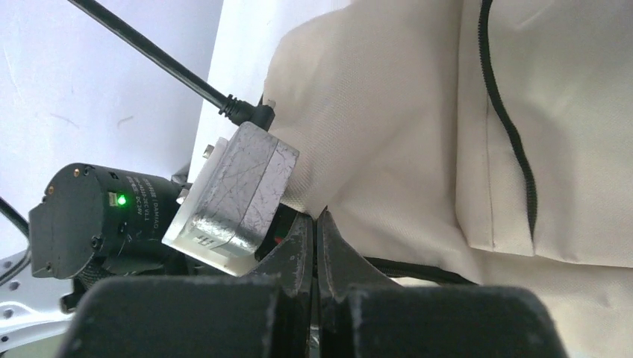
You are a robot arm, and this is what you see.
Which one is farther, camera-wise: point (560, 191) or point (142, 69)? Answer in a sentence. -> Of point (560, 191) and point (142, 69), the one with the larger depth is point (142, 69).
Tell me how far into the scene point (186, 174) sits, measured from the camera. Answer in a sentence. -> From where the picture was taken, point (186, 174) is about 30.4 in away.
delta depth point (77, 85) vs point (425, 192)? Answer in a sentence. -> Along the depth axis, point (77, 85) lies beyond point (425, 192) by 14.0 in.
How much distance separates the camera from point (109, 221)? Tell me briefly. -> The depth of point (109, 221) is 5.8 in.
